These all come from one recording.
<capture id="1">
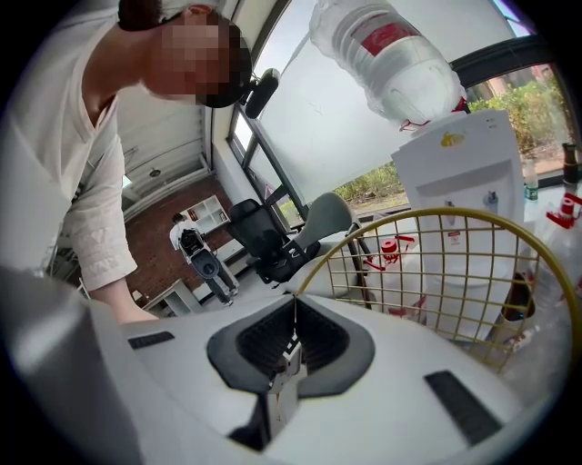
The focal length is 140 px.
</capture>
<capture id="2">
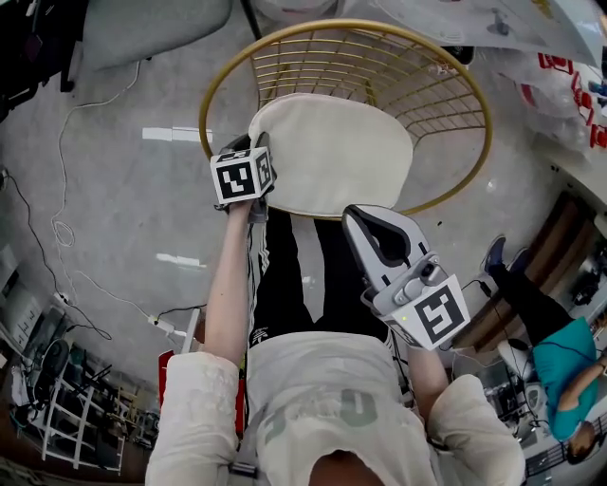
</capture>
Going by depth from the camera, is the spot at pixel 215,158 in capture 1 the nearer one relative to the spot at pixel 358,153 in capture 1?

No.

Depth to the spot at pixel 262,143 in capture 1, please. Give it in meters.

1.53m.

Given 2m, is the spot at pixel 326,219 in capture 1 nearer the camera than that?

Yes.

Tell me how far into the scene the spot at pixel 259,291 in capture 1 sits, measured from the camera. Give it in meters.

1.98m.

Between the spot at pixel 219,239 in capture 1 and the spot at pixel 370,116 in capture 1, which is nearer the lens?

The spot at pixel 370,116 in capture 1.

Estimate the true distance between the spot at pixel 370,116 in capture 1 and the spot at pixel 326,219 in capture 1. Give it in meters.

0.78m.

